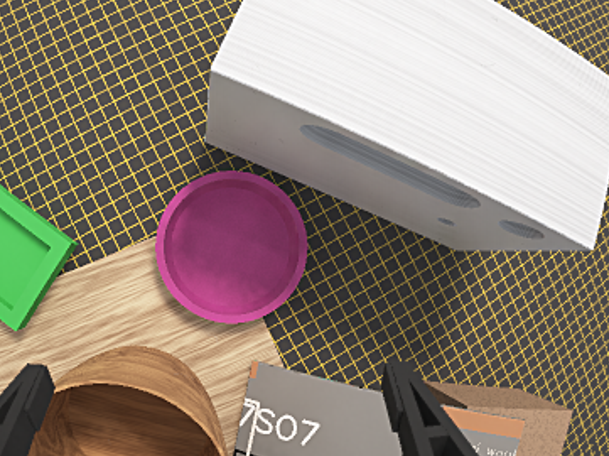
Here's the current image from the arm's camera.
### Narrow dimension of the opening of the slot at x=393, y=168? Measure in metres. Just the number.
0.024

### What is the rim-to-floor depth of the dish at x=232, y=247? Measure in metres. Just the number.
0.011

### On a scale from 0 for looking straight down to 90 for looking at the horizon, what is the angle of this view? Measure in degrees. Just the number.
12

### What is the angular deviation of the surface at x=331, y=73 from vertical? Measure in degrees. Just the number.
90

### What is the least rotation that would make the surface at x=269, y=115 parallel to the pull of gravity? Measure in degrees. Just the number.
0

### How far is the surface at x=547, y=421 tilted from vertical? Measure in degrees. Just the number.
90

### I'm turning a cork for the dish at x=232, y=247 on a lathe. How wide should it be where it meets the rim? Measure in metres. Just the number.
0.070

